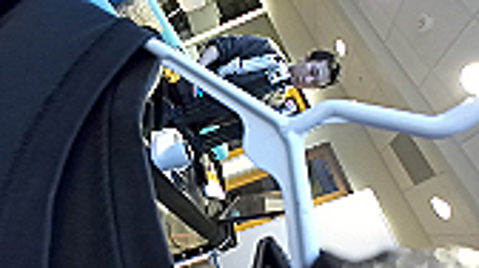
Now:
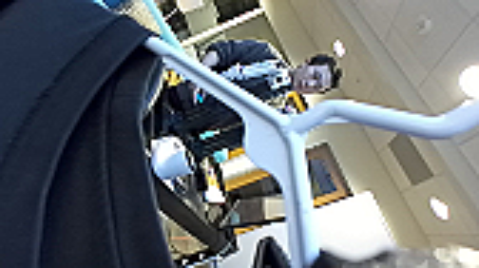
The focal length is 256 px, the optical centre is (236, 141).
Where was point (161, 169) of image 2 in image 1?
[160, 160]
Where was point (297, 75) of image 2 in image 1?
[296, 70]
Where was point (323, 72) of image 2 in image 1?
[320, 68]
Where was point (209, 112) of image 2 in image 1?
[208, 107]
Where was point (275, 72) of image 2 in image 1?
[274, 67]
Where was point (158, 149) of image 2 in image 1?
[157, 140]
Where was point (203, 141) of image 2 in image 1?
[203, 135]
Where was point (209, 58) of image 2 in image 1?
[209, 52]
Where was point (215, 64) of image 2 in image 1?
[215, 58]
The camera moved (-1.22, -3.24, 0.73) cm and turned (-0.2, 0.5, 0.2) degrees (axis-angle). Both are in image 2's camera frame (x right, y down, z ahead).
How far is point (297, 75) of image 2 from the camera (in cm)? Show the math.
In image 1: (296, 70)
Lens distortion: small
Without the rotation = (296, 70) rotated by (0.2, -0.5, -0.2) degrees = (293, 69)
Disparity in y = 69 - 75 = -6 px, too small to triangulate
Depth by eye ≈ 142.4 cm
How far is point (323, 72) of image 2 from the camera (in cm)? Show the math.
In image 1: (320, 68)
Lens distortion: small
Without the rotation = (320, 68) rotated by (0.2, -0.5, -0.2) degrees = (317, 67)
Disparity in x = 317 - 323 = -6 px, too small to triangulate
Depth by eye ≈ 140.3 cm
